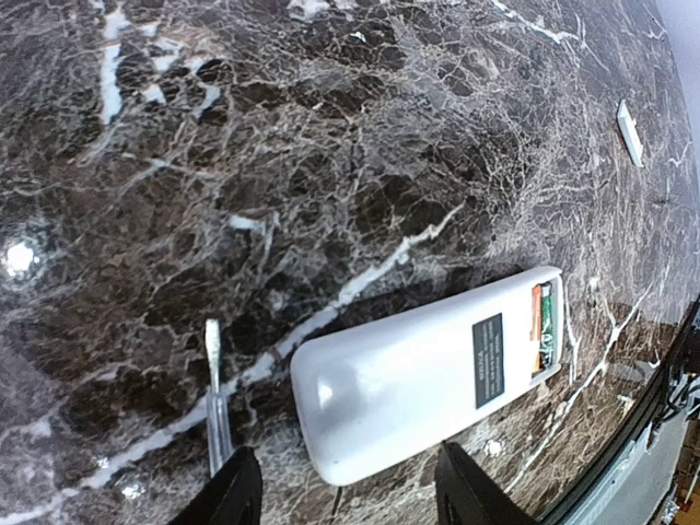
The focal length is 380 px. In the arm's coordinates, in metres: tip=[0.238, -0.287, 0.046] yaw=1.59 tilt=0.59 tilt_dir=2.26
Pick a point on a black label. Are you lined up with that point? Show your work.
Black label: pixel (487, 333)
Where the gripper would land: (325, 438)
Offset right in the picture ~ 0.067 m
Offset up in the picture ~ 0.025 m
Picture right, in the arm's axes = (cos(yaw), sin(yaw)) = (cos(1.59), sin(1.59)) = (-0.019, 1.000)
Picture up, in the arm's axes = (-sin(yaw), cos(yaw)) = (-1.000, -0.019)
Move = offset right * picture right + offset up * picture up = 0.067 * (-0.019, 1.000) + 0.025 * (-1.000, -0.019) = (-0.026, 0.067) m
New position = tip + move = (0.238, -0.287) + (-0.026, 0.067) = (0.212, -0.220) m
Distance to move = sqrt((-0.026)**2 + 0.067**2) = 0.072 m
Lined up (within 0.02 m)? 0.072 >= 0.02, so no
